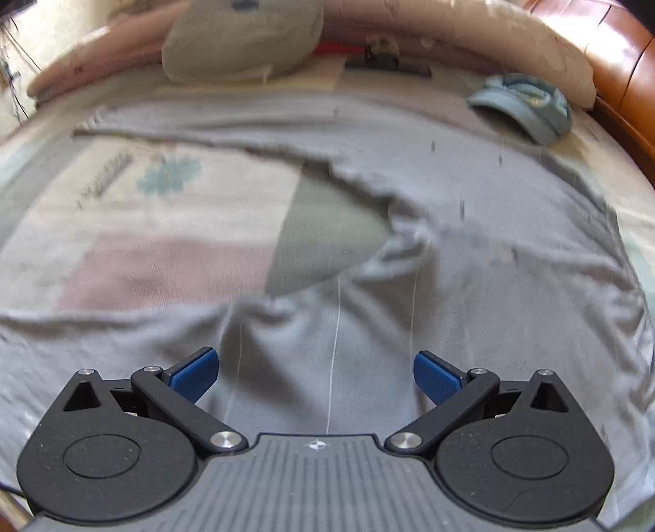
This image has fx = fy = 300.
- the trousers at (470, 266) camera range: 7.3 inches.
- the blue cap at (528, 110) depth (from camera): 13.2 inches.
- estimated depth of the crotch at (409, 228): 7.8 inches.
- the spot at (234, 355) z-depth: 6.0 inches.
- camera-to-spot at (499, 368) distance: 5.9 inches.
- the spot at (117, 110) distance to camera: 15.5 inches.
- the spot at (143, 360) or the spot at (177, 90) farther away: The spot at (177, 90).
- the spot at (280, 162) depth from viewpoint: 10.6 inches.
